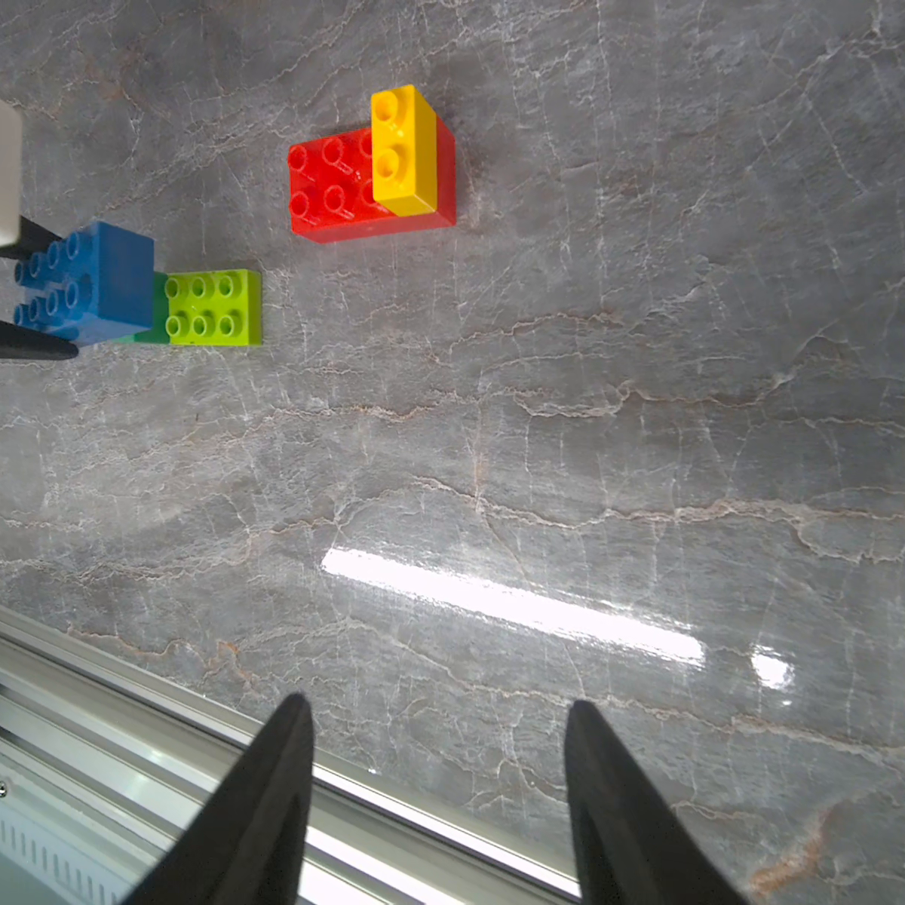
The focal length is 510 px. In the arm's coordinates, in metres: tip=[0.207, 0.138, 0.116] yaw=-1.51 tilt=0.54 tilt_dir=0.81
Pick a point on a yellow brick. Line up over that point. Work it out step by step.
Yellow brick: pixel (403, 118)
Going straight down, the gripper lands at: (542, 557)
Error right in the picture ≈ -0.041 m
Error up in the picture ≈ 0.140 m
Picture right, in the arm's axes = (cos(yaw), sin(yaw)) = (cos(-1.51), sin(-1.51)) = (0.061, -0.998)
Picture up, in the arm's axes = (-sin(yaw), cos(yaw)) = (0.998, 0.061)
Move = error right × picture right + error up × picture up = -0.041 × (0.061, -0.998) + 0.140 × (0.998, 0.061) = (0.137, 0.049) m
Target = tip + move = (0.207, 0.138) + (0.137, 0.049) = (0.344, 0.187) m
Length of the move = √(0.137² + 0.049²) = 0.145 m
Lined up before the move (within 0.02 m)? 0.145 ≥ 0.02, so no
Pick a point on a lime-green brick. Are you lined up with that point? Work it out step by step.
Lime-green brick: pixel (212, 299)
Going straight down, the gripper lands at: (542, 557)
Error right in the picture ≈ -0.150 m
Error up in the picture ≈ 0.097 m
Picture right, in the arm's axes = (cos(yaw), sin(yaw)) = (cos(-1.51), sin(-1.51)) = (0.061, -0.998)
Picture up, in the arm's axes = (-sin(yaw), cos(yaw)) = (0.998, 0.061)
Move = error right × picture right + error up × picture up = -0.150 × (0.061, -0.998) + 0.097 × (0.998, 0.061) = (0.088, 0.156) m
Target = tip + move = (0.207, 0.138) + (0.088, 0.156) = (0.295, 0.294) m
Length of the move = √(0.088² + 0.156²) = 0.179 m
Lined up (within 0.02 m)? 0.179 ≥ 0.02, so no
